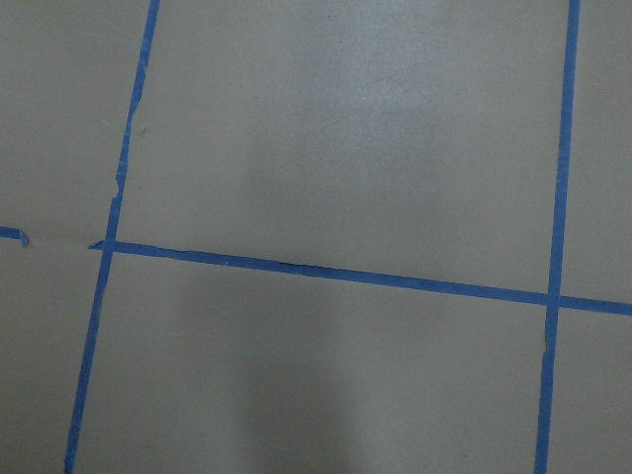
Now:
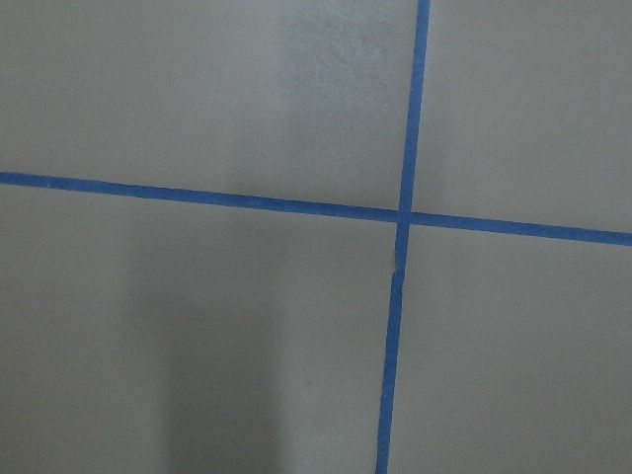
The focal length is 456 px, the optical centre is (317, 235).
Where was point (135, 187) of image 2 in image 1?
[304, 266]
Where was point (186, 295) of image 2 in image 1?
[350, 368]
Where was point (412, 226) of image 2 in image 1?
[560, 309]
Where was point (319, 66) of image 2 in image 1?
[471, 159]
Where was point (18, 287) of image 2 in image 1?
[198, 355]
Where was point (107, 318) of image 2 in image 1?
[278, 386]
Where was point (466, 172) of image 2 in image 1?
[612, 259]
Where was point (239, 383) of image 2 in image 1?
[400, 453]
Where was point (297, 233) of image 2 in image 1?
[453, 313]
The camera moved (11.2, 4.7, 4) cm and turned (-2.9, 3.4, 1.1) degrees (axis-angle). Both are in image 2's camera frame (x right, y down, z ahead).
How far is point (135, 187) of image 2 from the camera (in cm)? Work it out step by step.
In image 1: (304, 266)
Lens distortion: small
Corrected for the turn = (304, 266) rotated by (2.9, -3.4, -1.1) degrees = (277, 243)
Disparity in x = 277 − 135 = 142 px
Pixels from centre = 277 − 317 = -40 px
Depth = (focal length × move right − pixels from centre × move ahead) ÷ disparity = (456 × 11.2 − (-40) × 4) ÷ 142 = (5107.2 − (-160)) ÷ 142 = 5267.2 ÷ 142 = 37.1 cm
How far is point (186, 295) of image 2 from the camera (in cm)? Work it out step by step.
In image 1: (350, 368)
Lens distortion: small
Corrected for the turn = (350, 368) rotated by (2.9, -3.4, -1.1) degrees = (325, 343)
Disparity in x = 325 − 186 = 139 px
Pixels from centre = 325 − 317 = 8 px
Depth = (focal length × move right − pixels from centre × move ahead) ÷ disparity = (456 × 11.2 − 8 × 4) ÷ 139 = (5107.2 − 32) ÷ 139 = 5075.2 ÷ 139 = 36.5 cm
